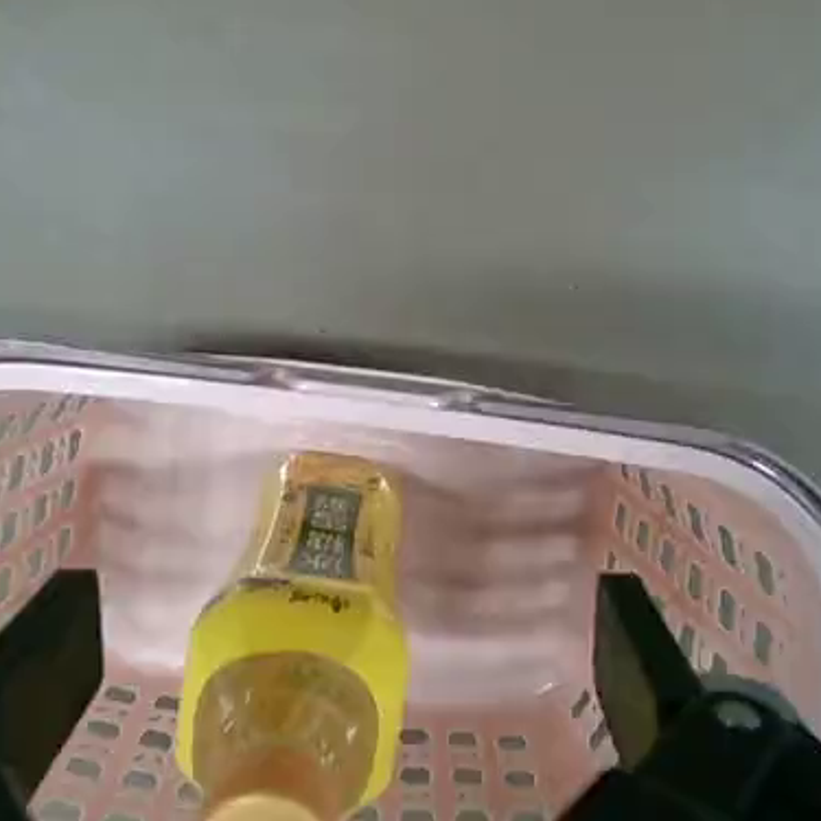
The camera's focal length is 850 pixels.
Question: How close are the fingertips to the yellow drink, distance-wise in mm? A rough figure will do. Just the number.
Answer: 75

